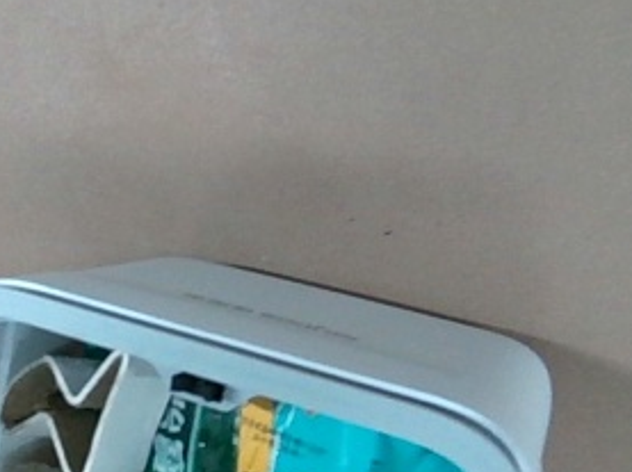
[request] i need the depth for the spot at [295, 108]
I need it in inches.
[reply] 12.1 in
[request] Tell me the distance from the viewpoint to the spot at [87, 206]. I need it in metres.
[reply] 0.335 m
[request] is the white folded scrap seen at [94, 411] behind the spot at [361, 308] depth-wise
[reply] no
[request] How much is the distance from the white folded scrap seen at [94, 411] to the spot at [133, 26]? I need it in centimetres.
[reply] 16.3 cm
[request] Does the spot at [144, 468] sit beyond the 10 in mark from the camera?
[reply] no
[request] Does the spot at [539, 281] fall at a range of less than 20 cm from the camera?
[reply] no
